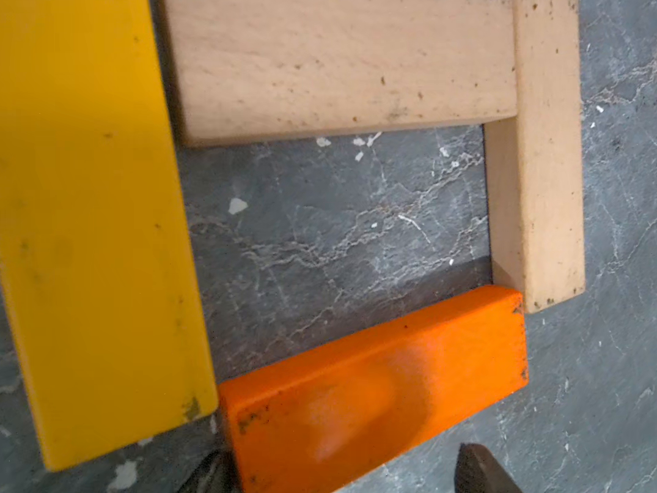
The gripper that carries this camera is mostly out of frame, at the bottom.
The tan blocks at column 332, row 55 lie roughly 89 millimetres from the fingertips.
Looking through the camera, the yellow block at column 60, row 182 is about 67 millimetres away.
Relative to my fingers, the yellow block at column 60, row 182 is on my left.
Projected onto the approach axis, the distance from the fingertips to the orange block at column 371, row 392 comes to 12 millimetres.
For a straight-on approach to the orange block at column 371, row 392, shift the end effector 6 millimetres right and 13 millimetres up.
